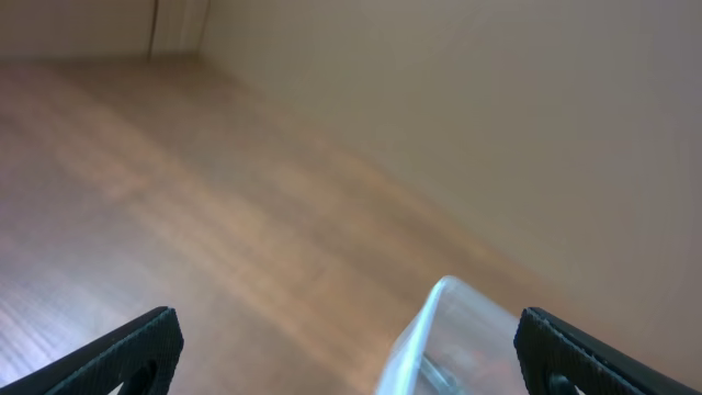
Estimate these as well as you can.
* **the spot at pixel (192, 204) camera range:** 40 cm
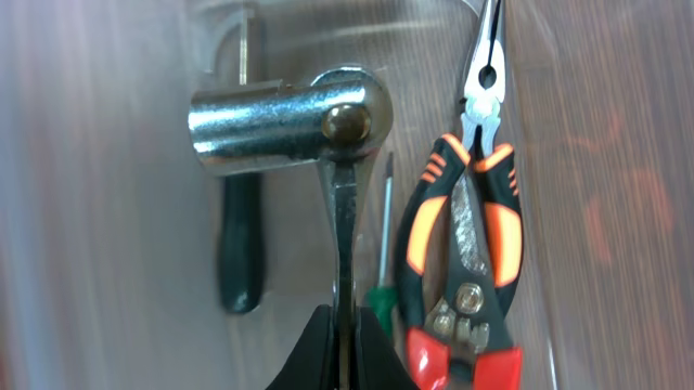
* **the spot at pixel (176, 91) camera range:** 18 cm
